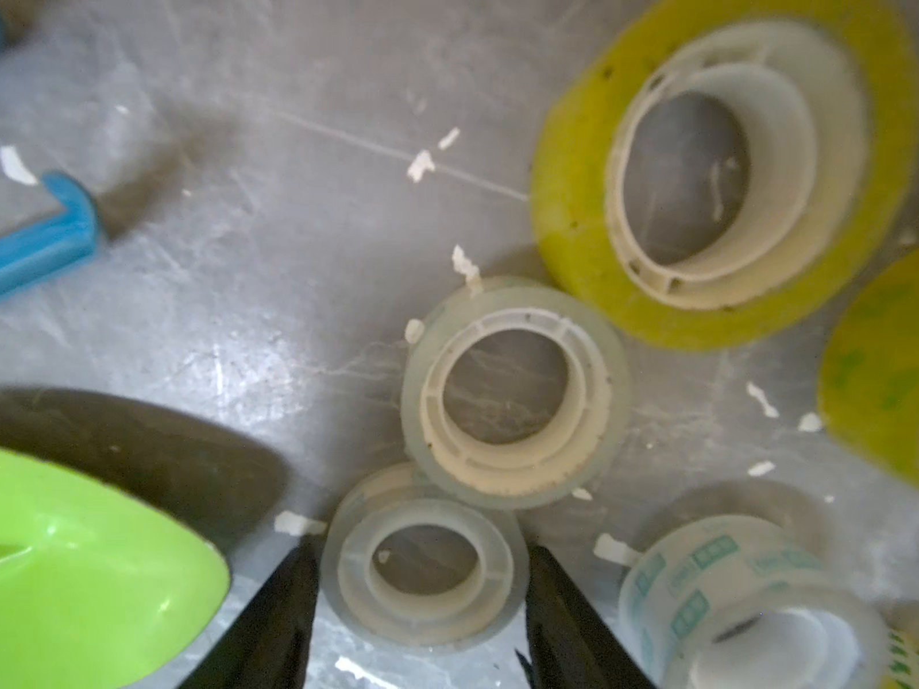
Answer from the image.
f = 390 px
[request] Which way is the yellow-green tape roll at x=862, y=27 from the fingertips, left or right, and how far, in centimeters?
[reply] right 5.8 centimeters
